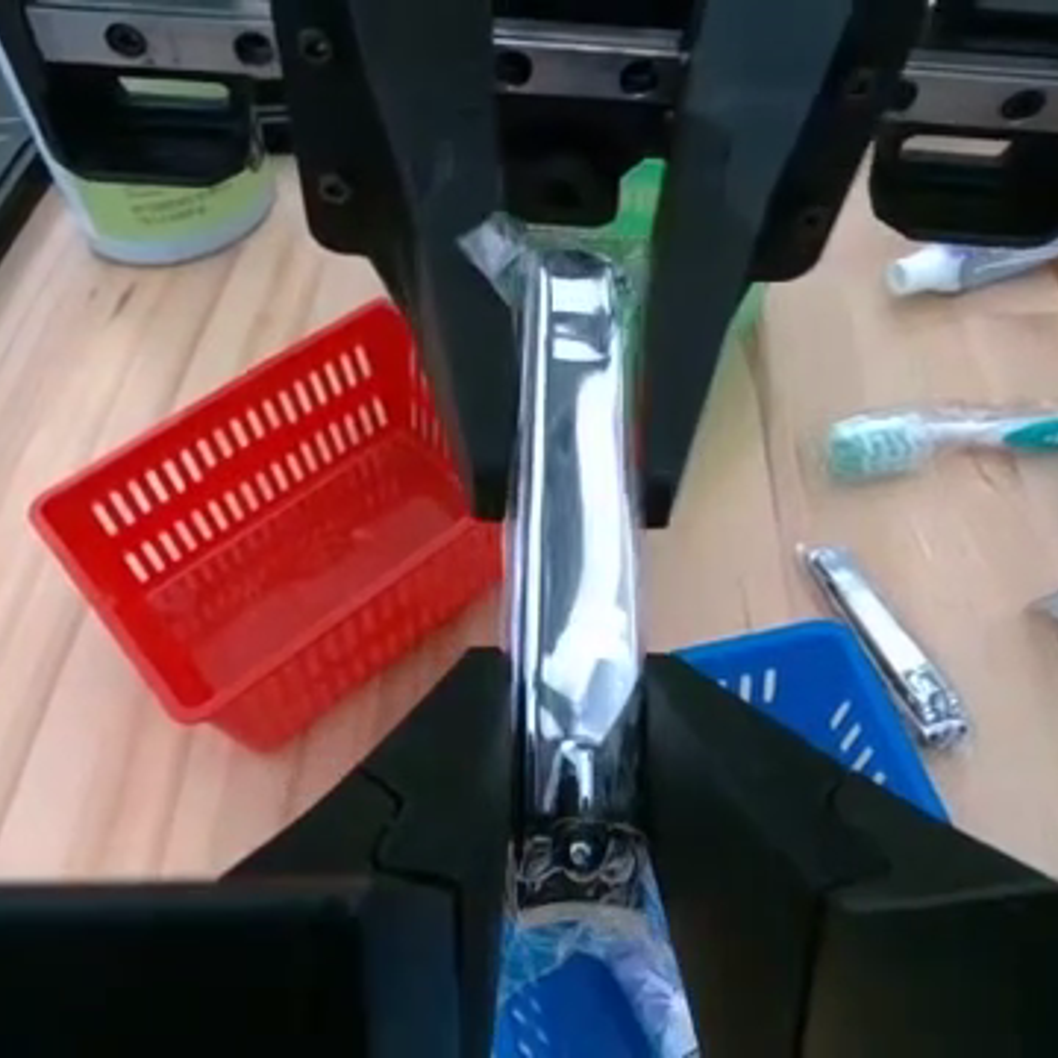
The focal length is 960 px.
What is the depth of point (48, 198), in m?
0.546
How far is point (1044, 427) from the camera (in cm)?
35.6
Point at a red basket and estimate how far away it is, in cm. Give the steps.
Position in the image: (263, 530)
Edges: (203, 396), (371, 676)
Span in pixels = sqrt((371 - 203)^2 + (676 - 396)^2) = 327 px
Physical span: about 11.5 cm
Depth = focal length * physical span / span in pixels = 960 * 11.5 / 327 = 33.8 cm
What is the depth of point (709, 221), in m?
0.118
